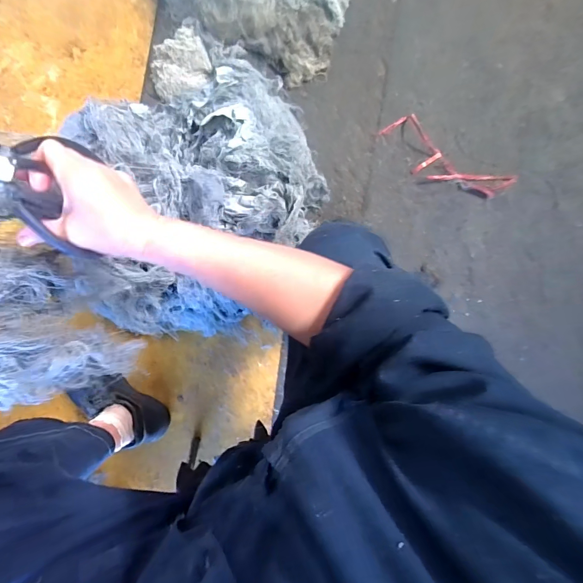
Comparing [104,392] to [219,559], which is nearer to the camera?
[219,559]

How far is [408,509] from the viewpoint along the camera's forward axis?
0.198 meters

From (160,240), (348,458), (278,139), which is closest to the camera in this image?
(348,458)

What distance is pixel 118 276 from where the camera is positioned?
1.764 feet

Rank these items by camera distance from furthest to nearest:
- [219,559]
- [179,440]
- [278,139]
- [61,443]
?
[179,440] → [278,139] → [61,443] → [219,559]

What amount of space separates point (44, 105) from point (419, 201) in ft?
3.045

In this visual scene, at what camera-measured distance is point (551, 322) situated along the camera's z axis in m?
1.028

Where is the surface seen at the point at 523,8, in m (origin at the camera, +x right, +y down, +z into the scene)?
(0.641, -0.784, 1.006)

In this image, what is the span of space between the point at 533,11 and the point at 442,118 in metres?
0.438

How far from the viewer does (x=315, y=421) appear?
267 millimetres

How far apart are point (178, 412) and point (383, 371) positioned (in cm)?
70.0

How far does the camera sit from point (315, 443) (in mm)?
253

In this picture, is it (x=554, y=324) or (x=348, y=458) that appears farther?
(x=554, y=324)

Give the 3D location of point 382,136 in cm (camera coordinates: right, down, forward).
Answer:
(22.3, -37.8, 89.0)

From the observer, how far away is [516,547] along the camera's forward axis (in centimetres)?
16.2

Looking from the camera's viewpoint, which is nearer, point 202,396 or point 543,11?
point 202,396

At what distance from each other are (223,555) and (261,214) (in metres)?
0.531

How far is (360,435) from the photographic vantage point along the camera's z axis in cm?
24.7

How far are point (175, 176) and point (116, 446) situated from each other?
507mm

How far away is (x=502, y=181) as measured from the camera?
916 millimetres

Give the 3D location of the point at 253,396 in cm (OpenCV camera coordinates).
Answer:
(-8.8, 24.4, 84.9)

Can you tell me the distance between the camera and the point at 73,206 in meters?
0.315

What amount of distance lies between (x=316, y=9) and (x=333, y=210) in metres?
0.476
